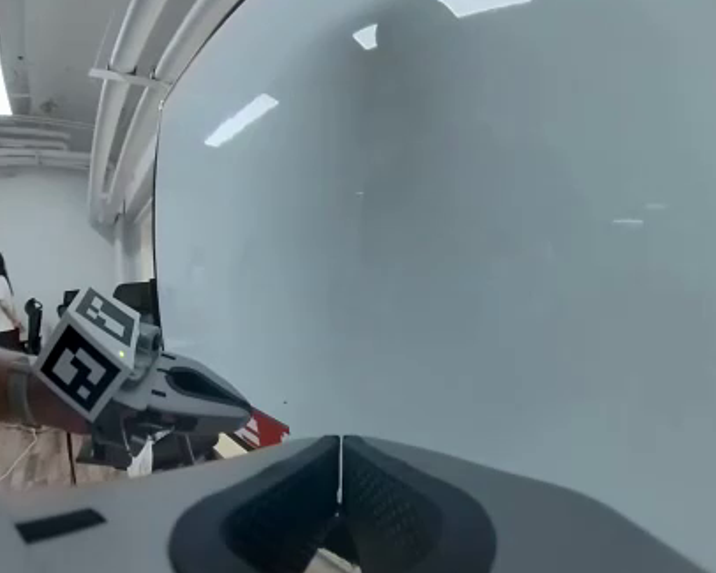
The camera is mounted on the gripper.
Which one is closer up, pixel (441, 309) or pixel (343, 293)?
Pixel (441, 309)
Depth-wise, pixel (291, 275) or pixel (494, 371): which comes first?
Pixel (494, 371)
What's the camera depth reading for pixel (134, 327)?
0.188 m
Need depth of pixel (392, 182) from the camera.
0.228 m
